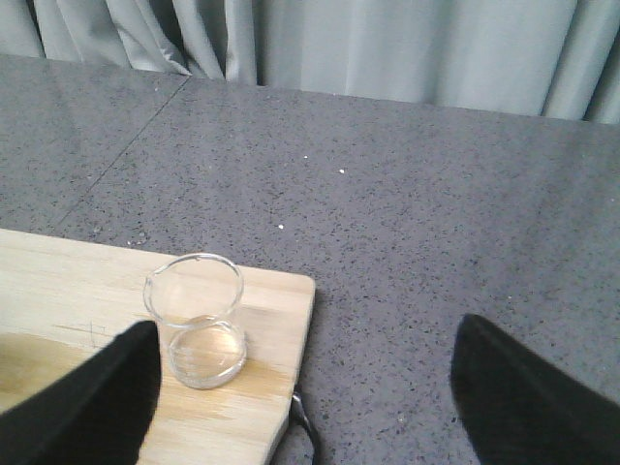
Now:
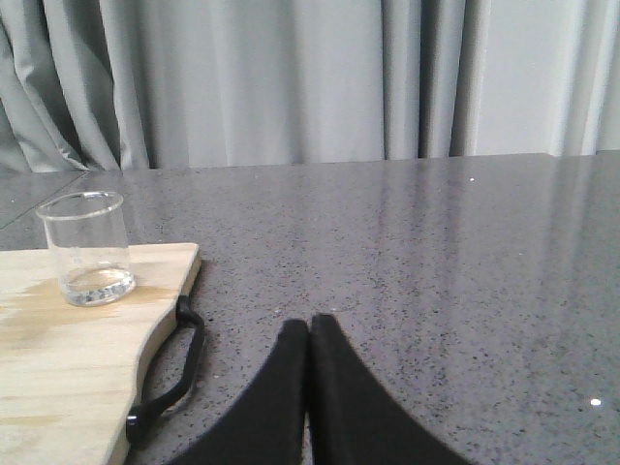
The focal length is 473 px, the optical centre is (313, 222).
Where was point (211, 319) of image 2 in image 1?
[326, 415]
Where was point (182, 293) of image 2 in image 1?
[297, 380]
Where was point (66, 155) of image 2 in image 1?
[168, 57]
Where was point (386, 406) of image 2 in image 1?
on the gripper
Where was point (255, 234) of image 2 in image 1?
[376, 250]
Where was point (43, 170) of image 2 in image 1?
[143, 68]
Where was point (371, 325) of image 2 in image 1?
out of view
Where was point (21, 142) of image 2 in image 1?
[121, 32]
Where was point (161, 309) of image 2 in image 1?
[275, 417]
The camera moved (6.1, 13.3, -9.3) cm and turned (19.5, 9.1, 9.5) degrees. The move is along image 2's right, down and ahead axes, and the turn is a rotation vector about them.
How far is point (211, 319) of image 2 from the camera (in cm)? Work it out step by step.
Same point in image 1: (326, 415)
Lens distortion: small
With the camera's turn undone = (326, 415) rotated by (-19.5, -9.1, -9.5) degrees = (299, 644)
Disparity in y = 644 - 319 = 325 px
Pixels from centre = 644 - 222 = 422 px
Depth = (focal length · move down - pixels from centre · move ahead) / disparity = (473 · 13.3 - 422 · (-9.3)) / 325 = (6290.9 - (-3924.6)) / 325 = 10215.5 / 325 = 31.4 cm
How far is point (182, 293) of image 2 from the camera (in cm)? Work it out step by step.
Same point in image 1: (297, 380)
Lens distortion: small
With the camera's turn undone = (297, 380) rotated by (-19.5, -9.1, -9.5) degrees = (257, 603)
Disparity in y = 603 - 293 = 310 px
Pixels from centre = 603 - 222 = 381 px
Depth = (focal length · move down - pixels from centre · move ahead) / disparity = (473 · 13.3 - 381 · (-9.3)) / 310 = (6290.9 - (-3543.3)) / 310 = 9834.2 / 310 = 31.7 cm
